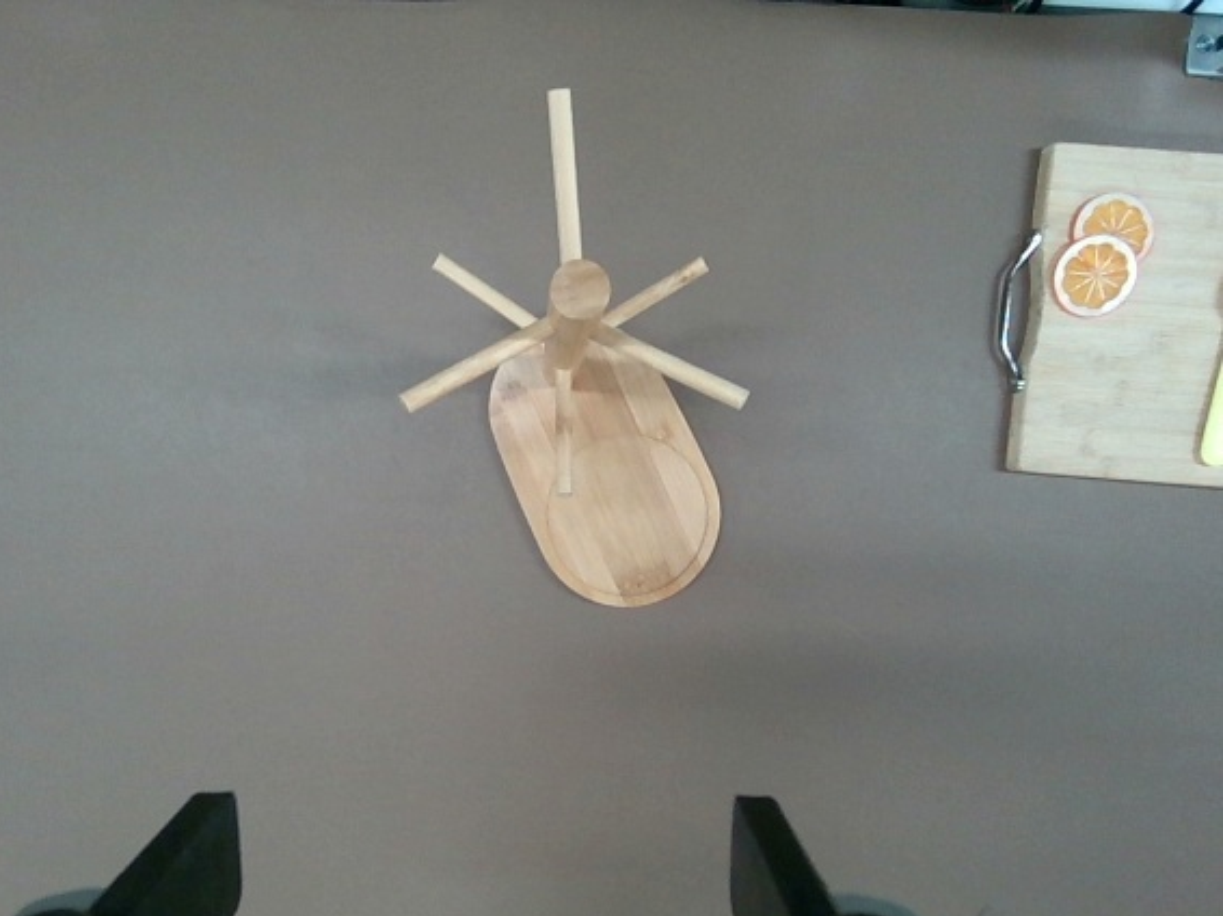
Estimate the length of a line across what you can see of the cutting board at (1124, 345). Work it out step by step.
Real size ~ 23.8 cm
Endpoints: (1114, 479), (1139, 149)
Size in pixels = sqrt((1139 - 1114)**2 + (479 - 149)**2) = 331 px
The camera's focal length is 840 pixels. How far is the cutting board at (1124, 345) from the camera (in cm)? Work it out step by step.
Distance = focal length * real size / size in pixels = 840 * 23.8 / 331 = 60.4 cm
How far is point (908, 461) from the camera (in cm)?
63.0
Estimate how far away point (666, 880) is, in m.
0.653
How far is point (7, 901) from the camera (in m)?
0.648
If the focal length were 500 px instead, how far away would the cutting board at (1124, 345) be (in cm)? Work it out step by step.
Distance = focal length * real size / size in pixels = 500 * 23.8 / 331 = 36.0 cm
